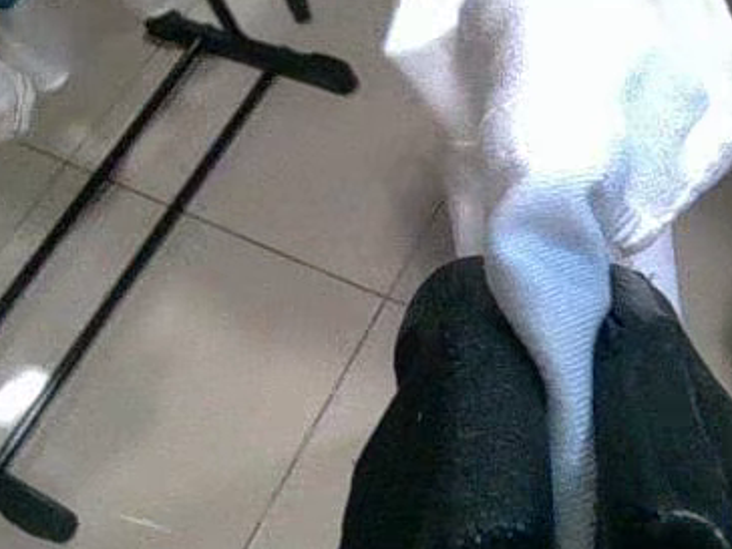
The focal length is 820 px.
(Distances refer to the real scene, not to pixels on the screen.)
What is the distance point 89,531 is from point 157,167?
0.455 m

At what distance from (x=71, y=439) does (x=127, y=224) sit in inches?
10.73

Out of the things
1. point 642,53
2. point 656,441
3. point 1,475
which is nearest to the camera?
point 656,441

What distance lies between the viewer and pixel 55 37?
862mm

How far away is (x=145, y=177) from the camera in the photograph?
3.649 ft

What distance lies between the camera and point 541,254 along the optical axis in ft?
0.222

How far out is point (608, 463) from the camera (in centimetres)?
6.1

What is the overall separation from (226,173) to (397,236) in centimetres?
25.3

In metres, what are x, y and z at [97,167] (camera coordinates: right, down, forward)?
(-0.355, -0.142, 1.142)

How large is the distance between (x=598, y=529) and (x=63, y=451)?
1.002 metres

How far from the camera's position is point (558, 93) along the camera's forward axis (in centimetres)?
7.4

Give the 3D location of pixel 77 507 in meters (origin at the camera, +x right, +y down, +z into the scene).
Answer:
(-0.310, 0.255, 0.949)

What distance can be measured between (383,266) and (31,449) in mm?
449

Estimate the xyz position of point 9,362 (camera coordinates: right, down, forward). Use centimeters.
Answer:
(-42.4, 10.6, 104.7)

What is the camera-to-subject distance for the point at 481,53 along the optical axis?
84 mm

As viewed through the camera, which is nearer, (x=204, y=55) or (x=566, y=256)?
(x=566, y=256)

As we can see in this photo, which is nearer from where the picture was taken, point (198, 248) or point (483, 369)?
point (483, 369)

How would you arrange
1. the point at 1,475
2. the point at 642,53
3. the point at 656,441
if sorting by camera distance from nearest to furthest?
1. the point at 656,441
2. the point at 642,53
3. the point at 1,475

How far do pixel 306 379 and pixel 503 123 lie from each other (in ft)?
2.895

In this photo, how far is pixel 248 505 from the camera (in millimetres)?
904

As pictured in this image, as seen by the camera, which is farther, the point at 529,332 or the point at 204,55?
the point at 204,55

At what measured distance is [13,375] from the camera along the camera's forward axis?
103.7 centimetres

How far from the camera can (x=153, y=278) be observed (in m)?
1.044
